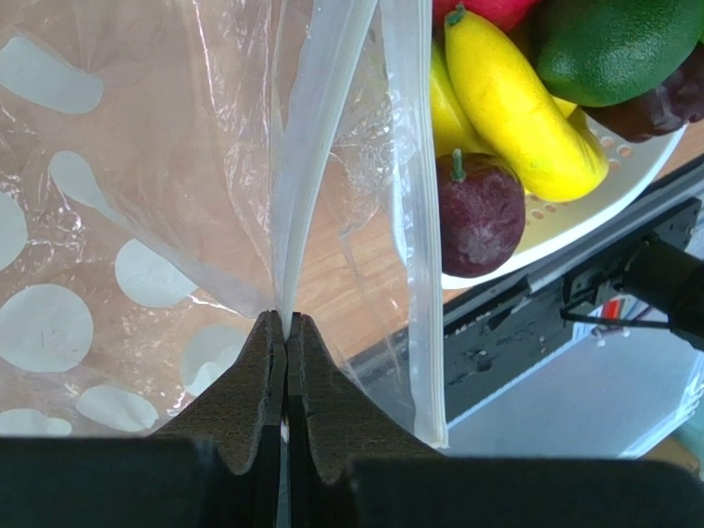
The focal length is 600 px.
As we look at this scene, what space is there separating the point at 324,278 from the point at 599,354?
458mm

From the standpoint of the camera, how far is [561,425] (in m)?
0.780

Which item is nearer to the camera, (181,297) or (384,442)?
(384,442)

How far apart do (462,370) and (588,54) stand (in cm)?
35.4

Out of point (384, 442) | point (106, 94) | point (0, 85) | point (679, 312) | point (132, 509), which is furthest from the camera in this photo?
point (679, 312)

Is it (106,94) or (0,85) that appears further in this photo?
(106,94)

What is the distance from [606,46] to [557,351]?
17.82 inches

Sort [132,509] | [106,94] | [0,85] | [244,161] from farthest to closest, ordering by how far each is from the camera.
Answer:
[244,161]
[106,94]
[0,85]
[132,509]

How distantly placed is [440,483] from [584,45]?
26.9 centimetres

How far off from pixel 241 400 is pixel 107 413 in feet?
0.807

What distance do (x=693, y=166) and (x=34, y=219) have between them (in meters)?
0.634

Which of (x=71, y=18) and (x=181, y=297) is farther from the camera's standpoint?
(x=181, y=297)

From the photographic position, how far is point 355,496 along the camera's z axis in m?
0.033

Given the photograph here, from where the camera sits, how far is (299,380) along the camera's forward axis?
99 mm

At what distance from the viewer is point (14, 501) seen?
0.097 feet

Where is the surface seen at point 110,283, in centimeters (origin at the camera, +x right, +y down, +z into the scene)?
(-11.8, 1.0, 28.4)

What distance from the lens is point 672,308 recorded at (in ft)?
1.939

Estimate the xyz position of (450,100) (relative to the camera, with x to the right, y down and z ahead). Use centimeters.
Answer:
(4.4, -7.5, 28.0)

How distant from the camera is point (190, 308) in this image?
0.309 m

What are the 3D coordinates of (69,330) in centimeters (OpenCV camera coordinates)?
(-13.8, 3.3, 28.1)

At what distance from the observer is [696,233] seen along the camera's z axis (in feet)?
2.346

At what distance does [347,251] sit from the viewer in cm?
40.2

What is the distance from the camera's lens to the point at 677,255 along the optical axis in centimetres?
61.3
